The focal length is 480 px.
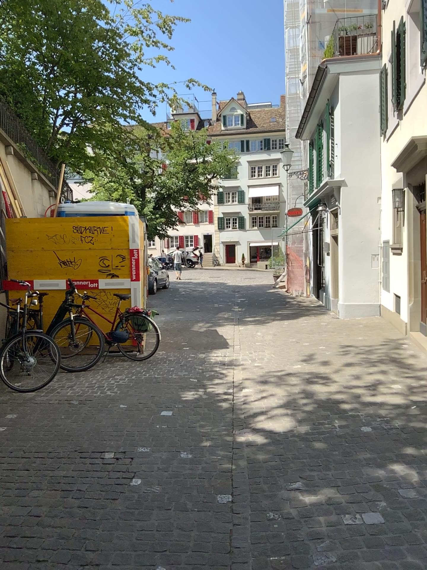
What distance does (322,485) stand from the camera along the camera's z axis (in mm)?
3080

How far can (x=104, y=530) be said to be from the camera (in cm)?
269

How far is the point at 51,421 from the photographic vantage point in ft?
14.3

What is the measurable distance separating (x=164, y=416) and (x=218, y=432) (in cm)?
62

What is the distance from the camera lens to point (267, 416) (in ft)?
14.5

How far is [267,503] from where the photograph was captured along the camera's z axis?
2.93 m

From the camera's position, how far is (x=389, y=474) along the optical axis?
3162mm

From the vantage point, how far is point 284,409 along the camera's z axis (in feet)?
14.9

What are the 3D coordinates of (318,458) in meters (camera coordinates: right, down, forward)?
(0.76, 1.28, 3.47)

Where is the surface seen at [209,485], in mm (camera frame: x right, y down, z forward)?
(-36, 1351, 3191)

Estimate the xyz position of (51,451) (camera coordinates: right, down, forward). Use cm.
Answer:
(-127, 131, 371)

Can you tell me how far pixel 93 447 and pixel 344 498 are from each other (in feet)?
6.48

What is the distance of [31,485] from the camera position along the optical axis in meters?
3.19

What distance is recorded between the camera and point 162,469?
11.2 feet
